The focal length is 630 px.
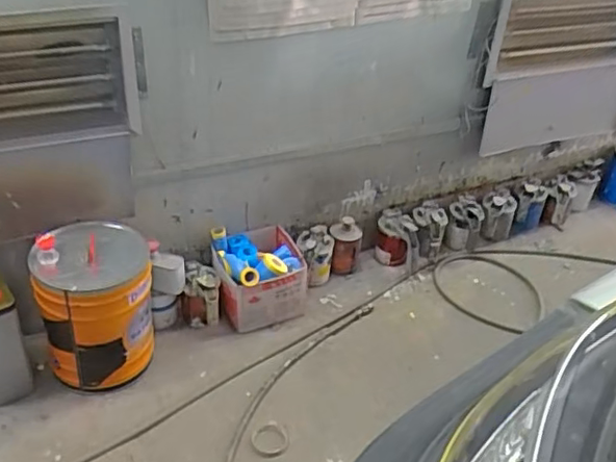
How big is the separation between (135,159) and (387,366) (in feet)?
2.68

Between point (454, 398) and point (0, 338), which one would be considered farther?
point (0, 338)

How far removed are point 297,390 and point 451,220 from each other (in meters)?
0.81

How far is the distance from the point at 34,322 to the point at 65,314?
31.2 centimetres

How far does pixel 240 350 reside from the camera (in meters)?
1.64

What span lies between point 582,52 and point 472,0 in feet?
1.51

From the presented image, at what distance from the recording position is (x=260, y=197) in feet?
5.71

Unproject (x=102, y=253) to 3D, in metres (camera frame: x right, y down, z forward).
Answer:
(-0.473, 0.052, 1.435)

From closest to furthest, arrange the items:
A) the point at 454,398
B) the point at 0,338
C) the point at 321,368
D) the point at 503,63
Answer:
the point at 454,398, the point at 0,338, the point at 321,368, the point at 503,63

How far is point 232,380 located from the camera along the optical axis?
155.5cm

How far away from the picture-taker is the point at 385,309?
1815 mm

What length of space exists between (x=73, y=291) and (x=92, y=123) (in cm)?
39.4

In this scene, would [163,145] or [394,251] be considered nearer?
[163,145]

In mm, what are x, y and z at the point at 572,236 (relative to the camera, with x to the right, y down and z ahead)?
(913, 20, 2189)

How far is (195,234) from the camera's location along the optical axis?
1.72 m

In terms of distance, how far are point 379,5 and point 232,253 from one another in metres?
0.74

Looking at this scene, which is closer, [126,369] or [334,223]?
[126,369]

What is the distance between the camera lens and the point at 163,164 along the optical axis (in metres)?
1.53

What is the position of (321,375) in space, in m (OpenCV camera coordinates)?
(0.033, 0.367, 1.600)

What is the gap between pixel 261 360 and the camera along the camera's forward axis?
1.61 m

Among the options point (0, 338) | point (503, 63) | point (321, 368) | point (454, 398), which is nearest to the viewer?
point (454, 398)

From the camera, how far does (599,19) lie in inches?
75.06

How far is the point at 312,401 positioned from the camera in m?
1.51
